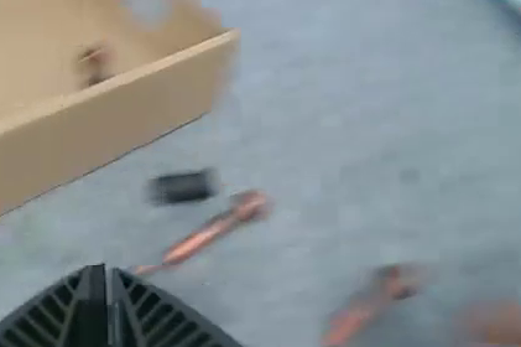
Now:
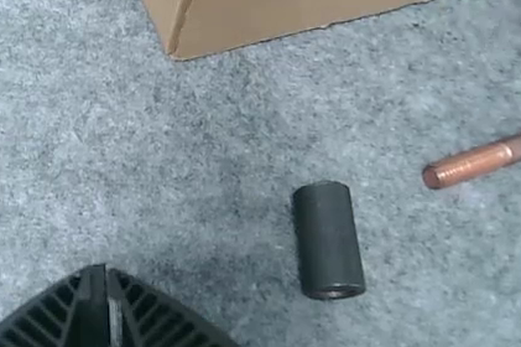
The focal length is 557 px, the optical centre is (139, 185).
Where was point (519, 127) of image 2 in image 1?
[215, 212]
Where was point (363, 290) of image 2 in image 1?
hidden
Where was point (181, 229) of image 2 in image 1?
hidden
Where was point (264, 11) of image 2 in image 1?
[30, 182]
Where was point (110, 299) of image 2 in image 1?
on the gripper
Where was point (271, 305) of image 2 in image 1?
out of view
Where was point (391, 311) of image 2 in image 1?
out of view
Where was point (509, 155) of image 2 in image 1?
[205, 233]
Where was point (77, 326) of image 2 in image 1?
on the gripper
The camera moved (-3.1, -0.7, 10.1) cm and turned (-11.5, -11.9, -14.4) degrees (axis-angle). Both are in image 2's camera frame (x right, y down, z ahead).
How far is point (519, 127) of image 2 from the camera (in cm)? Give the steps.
Same point in image 1: (215, 212)
Lens distortion: small
Corrected for the turn = (215, 212) rotated by (11.5, 11.9, 14.4) degrees = (343, 133)
Parallax in x = 343 - 519 = -176 px
Pixels from centre = 343 - 139 = 204 px
Depth = (focal length * move right - pixels from centre * move ahead) / parallax = (557 * (-3.1) - 204 * 10.1) / (-176) = (-1726.7 - 2060.4) / (-176) = -3787.1 / (-176) = 21.5 cm
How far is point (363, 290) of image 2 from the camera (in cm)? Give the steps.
Same point in image 1: hidden, so can't triangulate
Depth ≈ 17.0 cm
